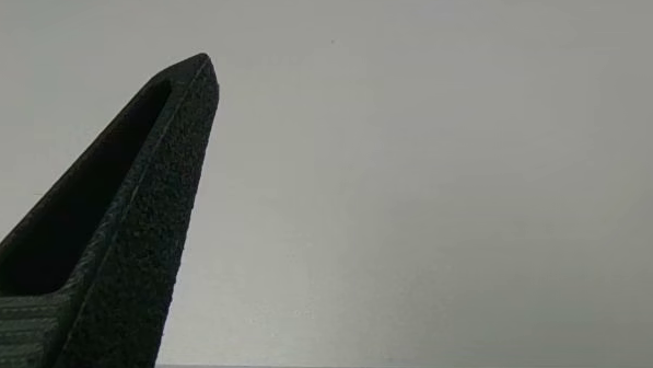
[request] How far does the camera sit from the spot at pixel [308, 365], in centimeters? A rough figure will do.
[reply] 23 cm.
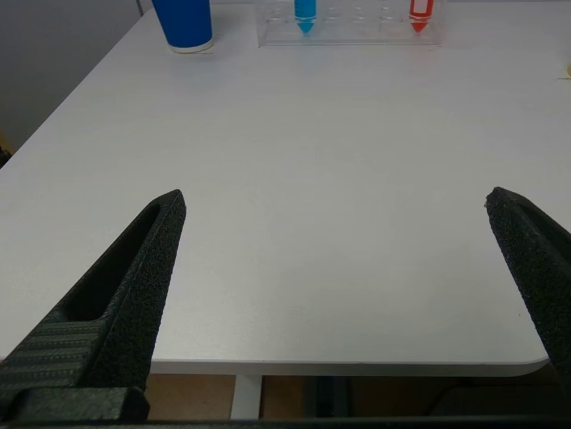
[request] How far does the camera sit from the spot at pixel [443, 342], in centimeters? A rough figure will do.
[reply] 22 cm.
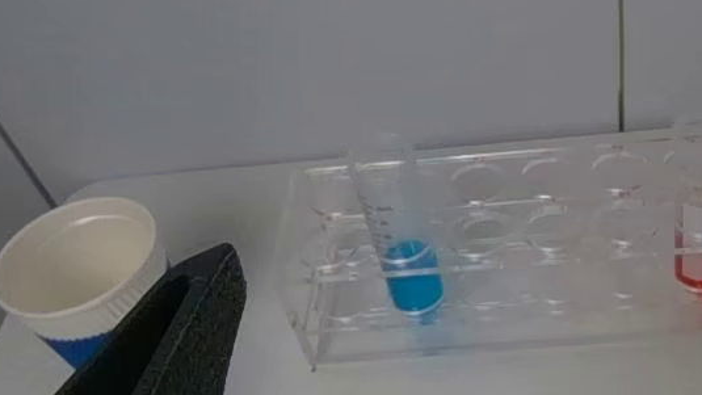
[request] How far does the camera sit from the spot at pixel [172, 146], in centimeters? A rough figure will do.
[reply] 62 cm.
